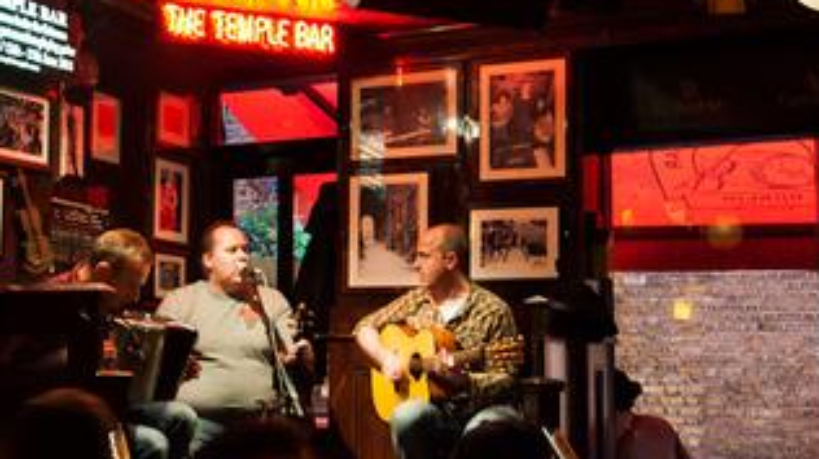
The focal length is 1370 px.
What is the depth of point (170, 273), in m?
10.07
